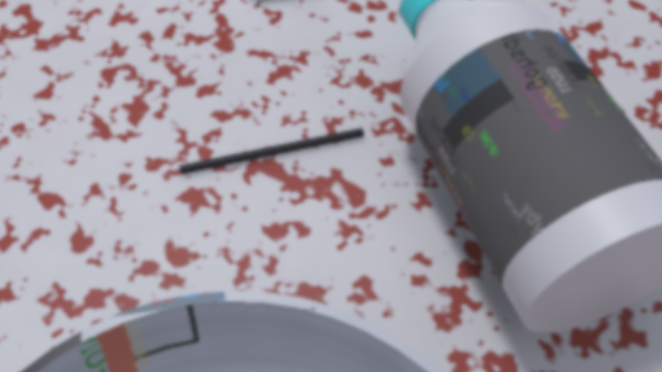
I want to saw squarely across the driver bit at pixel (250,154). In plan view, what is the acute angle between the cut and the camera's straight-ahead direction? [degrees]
16
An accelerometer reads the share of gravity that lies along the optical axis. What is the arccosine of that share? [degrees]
35
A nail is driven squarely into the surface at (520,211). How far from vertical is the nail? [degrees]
54
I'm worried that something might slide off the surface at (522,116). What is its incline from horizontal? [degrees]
24
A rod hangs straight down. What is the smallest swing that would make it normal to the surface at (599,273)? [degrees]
90
